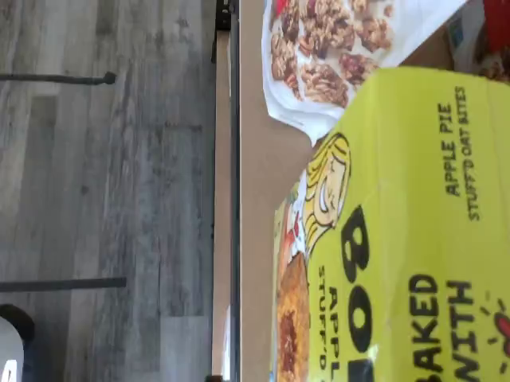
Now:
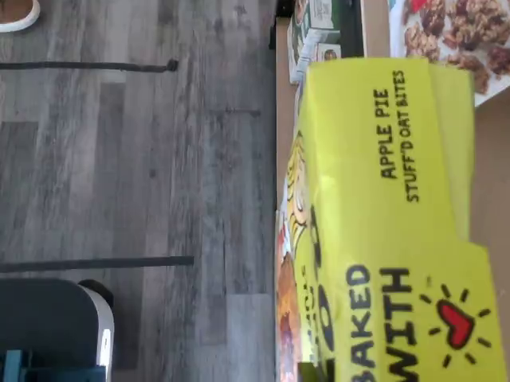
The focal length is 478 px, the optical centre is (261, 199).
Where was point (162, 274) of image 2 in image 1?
[92, 298]
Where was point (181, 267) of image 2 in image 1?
[112, 289]
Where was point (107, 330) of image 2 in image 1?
[13, 361]
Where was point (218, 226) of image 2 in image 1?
[154, 245]
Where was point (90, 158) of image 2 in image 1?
[17, 174]
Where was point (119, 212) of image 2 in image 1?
[46, 231]
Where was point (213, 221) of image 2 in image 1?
[148, 240]
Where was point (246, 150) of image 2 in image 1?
[185, 166]
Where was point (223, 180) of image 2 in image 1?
[160, 197]
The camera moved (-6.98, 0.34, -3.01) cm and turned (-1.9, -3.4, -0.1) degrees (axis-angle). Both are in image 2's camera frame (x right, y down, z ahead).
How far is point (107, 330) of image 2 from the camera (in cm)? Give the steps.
In image 1: (13, 361)
Lens distortion: small
With the camera's turn undone = (13, 361) rotated by (1.9, 3.4, 0.1) degrees = (50, 339)
Shift in x = 50 - 107 = -57 px
Pixels from centre = 50 - 261 = -211 px
Depth = (focal length · move right - pixels from centre · move ahead) / shift = (478 · (-6.98) - (-211) · (-3.01)) / (-57) = (-3336.44 - 635.11) / (-57) = -3971.55 / (-57) = 69.7 cm
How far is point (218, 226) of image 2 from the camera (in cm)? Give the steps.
In image 1: (154, 245)
Lens distortion: small
With the camera's turn undone = (154, 245) rotated by (1.9, 3.4, 0.1) degrees = (184, 228)
Shift in x = 184 - 218 = -34 px
Pixels from centre = 184 - 261 = -77 px
Depth = (focal length · move right - pixels from centre · move ahead) / shift = (478 · (-6.98) - (-77) · (-3.01)) / (-34) = (-3336.44 - 231.77) / (-34) = -3568.21 / (-34) = 104.9 cm
